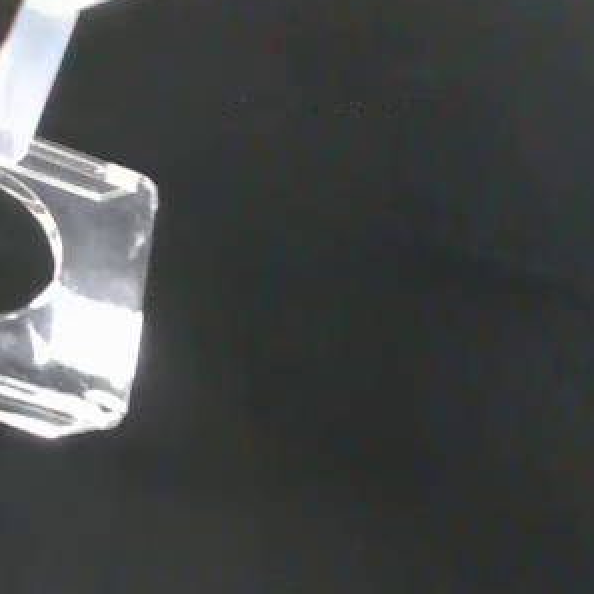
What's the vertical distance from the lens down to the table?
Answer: It's 38.7 cm up.
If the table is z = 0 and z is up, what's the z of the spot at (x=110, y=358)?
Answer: It's 18.3 cm up.
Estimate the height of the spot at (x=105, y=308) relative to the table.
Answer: It's 18.5 cm up.
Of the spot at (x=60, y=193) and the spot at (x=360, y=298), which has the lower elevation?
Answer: The spot at (x=360, y=298) is lower.
